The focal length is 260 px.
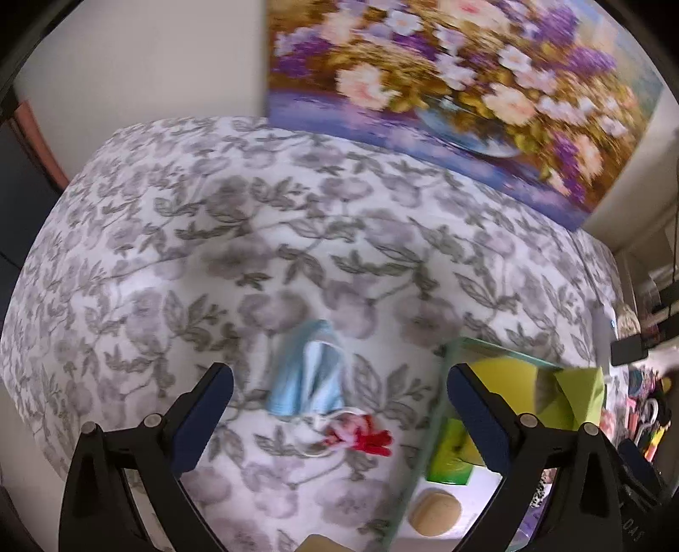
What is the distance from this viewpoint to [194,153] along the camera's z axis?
0.341m

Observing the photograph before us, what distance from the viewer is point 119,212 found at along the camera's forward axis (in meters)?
0.293

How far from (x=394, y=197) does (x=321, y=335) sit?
21.8 cm

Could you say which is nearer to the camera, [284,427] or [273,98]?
[284,427]

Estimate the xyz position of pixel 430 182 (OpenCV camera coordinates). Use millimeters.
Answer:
(132, -158, 336)

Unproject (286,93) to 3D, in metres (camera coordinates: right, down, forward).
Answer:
(-0.080, -0.307, 0.313)

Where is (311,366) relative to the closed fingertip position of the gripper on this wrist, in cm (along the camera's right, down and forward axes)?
(-1.9, 2.0, 5.6)

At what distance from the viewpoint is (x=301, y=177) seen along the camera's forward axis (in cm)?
32.4

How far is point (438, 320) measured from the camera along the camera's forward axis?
260 millimetres

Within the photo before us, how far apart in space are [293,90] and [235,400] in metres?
0.420

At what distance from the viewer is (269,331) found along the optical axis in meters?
0.246

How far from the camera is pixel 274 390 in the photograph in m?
0.206

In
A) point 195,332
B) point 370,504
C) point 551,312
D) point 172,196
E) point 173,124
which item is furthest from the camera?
point 173,124

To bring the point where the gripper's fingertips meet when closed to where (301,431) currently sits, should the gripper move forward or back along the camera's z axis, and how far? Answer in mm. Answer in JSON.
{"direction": "forward", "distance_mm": 81}

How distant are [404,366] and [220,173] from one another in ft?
1.148

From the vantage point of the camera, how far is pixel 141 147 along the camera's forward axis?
35.6 cm

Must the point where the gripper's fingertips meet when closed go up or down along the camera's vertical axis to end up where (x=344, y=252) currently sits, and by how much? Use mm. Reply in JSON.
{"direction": "up", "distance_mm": 78}

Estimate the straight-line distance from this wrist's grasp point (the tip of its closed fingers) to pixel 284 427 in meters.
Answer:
0.130

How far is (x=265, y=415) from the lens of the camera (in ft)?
0.706

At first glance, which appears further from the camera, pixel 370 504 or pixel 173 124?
pixel 173 124

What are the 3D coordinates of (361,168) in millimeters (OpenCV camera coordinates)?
(32, -173, 336)

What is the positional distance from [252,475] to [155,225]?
12.85 inches

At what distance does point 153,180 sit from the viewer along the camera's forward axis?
318 mm

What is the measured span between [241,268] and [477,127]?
368 millimetres

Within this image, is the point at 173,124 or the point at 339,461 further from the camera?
the point at 173,124

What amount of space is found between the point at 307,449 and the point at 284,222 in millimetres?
241

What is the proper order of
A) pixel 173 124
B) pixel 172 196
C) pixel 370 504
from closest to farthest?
pixel 370 504, pixel 172 196, pixel 173 124
